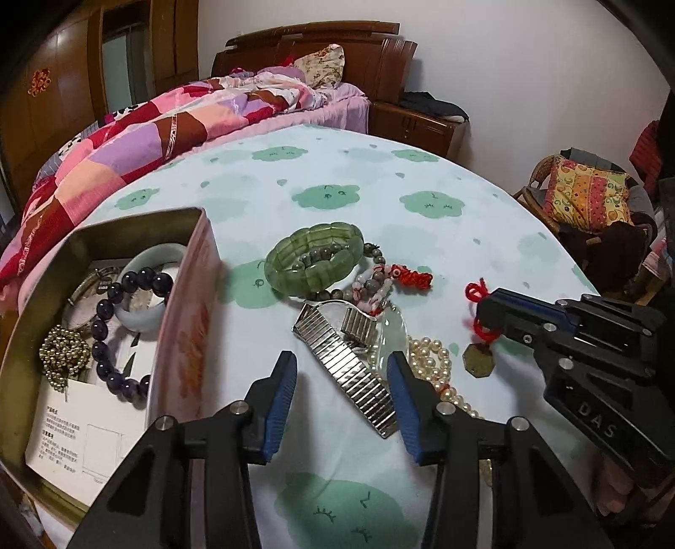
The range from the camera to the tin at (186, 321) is 4.3 inches.
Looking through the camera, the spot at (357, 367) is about 4.7 inches away.
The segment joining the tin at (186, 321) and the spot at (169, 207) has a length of 6.9 inches.
